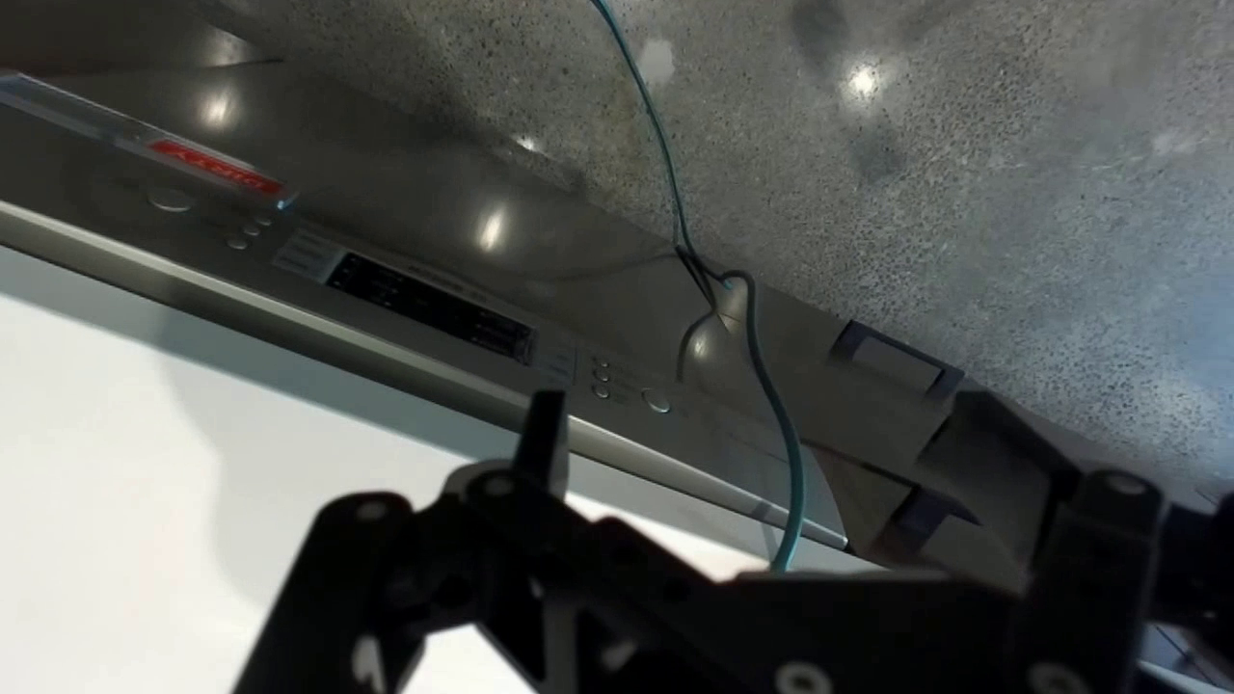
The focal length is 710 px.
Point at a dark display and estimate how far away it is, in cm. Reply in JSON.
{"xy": [362, 278], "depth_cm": 40.5}
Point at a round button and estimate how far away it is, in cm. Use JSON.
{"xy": [174, 200], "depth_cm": 37.8}
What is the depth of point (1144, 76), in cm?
113.9
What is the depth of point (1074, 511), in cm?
10.3
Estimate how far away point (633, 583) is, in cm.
8.5
